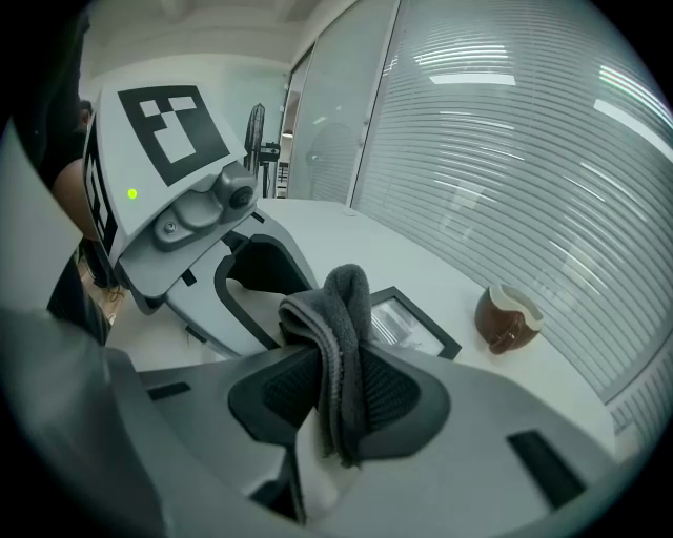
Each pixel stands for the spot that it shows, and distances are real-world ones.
Q1. Please compute the straight-line distance between the point at (320, 261) and the point at (358, 334). Round it.
A1. Roughly 7 inches.

Q2. Find the distance between the point at (398, 163) and the camera. Round it.
A2. That's 18 inches.

Q3. Which one is closer up, the point at (358, 334) or the point at (320, 261)?
A3. It looks like the point at (358, 334) is nearer.

Q4. The point at (270, 269) and the folded grey cloth located at (342, 314): distance? Round it.
A4. Somewhere around 4 inches.

Q5. Estimate the distance from the camera to the point at (267, 325). Round it.
A5. 5 inches.

Q6. Quick one: the point at (270, 269) nearer the lens than the folded grey cloth located at (342, 314)?
A6. nope

Q7. Which is at less depth: the point at (421, 349) or the point at (446, 282)?
A7. I'd say the point at (421, 349).

Q8. how far is it the point at (421, 349) to the point at (398, 163)
Round it.
A8. Close to 21 inches.

